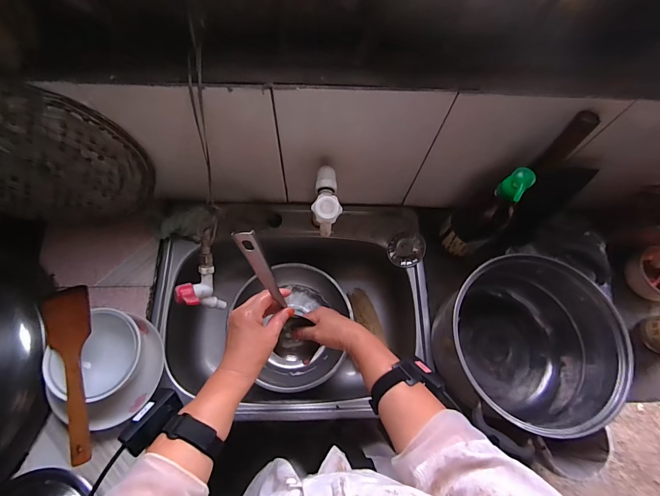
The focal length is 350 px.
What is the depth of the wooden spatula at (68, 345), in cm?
54.1
